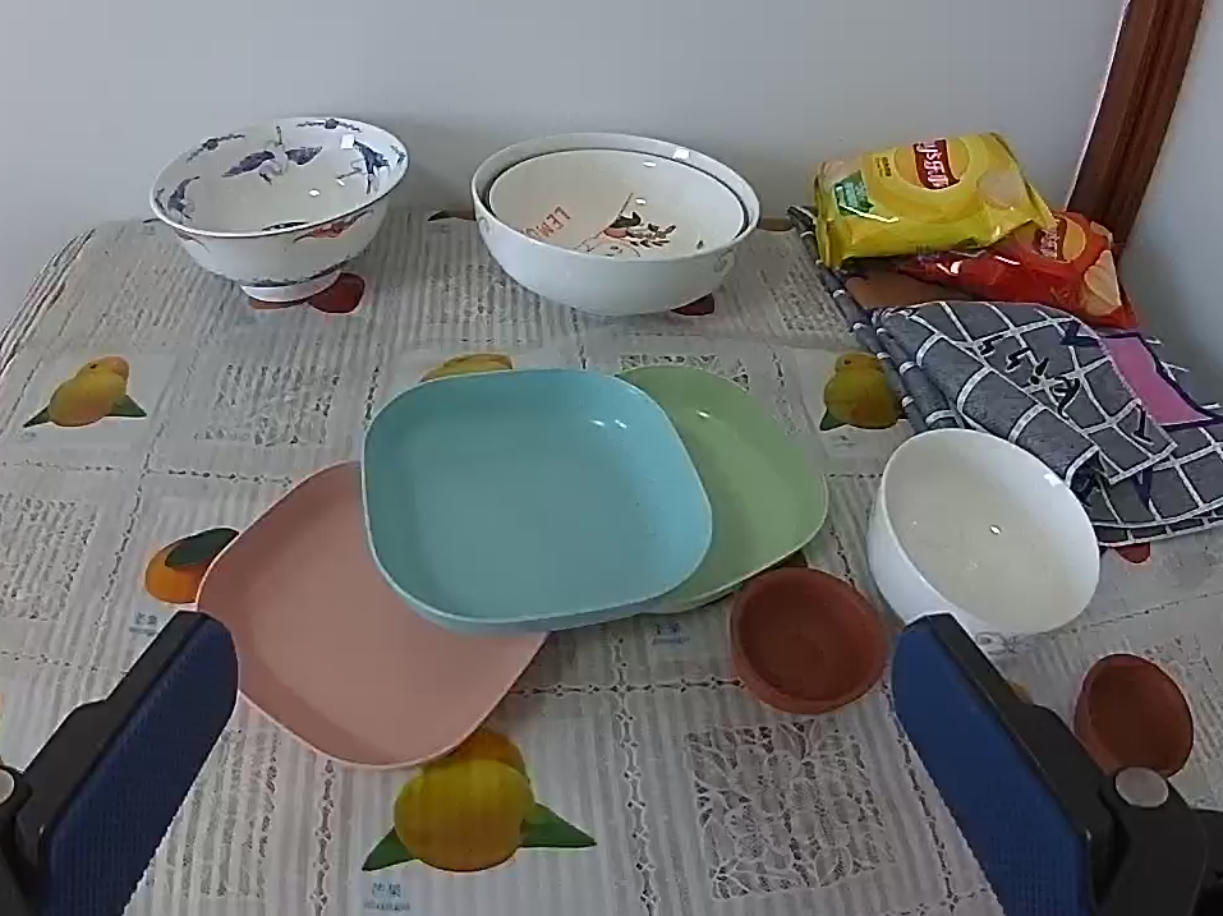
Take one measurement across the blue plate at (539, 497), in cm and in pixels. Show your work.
Physical span ≈ 14.4 cm
Edges: (366, 514), (702, 486)
Apparent span = √((702 − 366)² + (514 − 486)²) = 337 px
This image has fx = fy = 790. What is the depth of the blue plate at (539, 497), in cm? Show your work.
Distance from the camera = focal length × physical span ÷ apparent span = 790 × 14.4 ÷ 337 = 33.8 cm
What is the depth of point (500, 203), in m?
0.543
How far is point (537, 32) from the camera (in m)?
0.560
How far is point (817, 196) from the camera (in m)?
0.598
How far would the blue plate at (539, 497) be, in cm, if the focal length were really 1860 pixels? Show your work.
Distance from the camera = focal length × physical span ÷ apparent span = 1860 × 14.4 ÷ 337 = 79.5 cm
